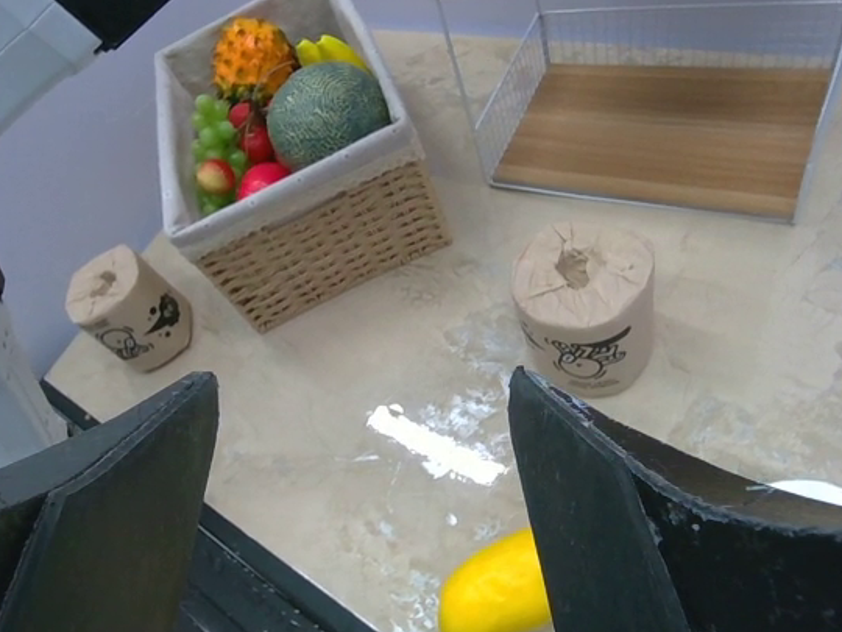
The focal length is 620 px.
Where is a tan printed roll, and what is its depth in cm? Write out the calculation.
Pixel: (120, 300)
Opposite edges: (83, 267), (177, 354)
Apparent size = √((177 - 83)² + (354 - 267)²) = 128 px
Physical size ≈ 14.7 cm
Depth = focal length · physical size / apparent size = 620 · 14.7 / 128 = 71.2 cm
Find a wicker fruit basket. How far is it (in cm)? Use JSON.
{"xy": [356, 214], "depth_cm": 60.9}
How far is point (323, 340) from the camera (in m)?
0.67
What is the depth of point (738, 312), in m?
0.52
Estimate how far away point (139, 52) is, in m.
0.81
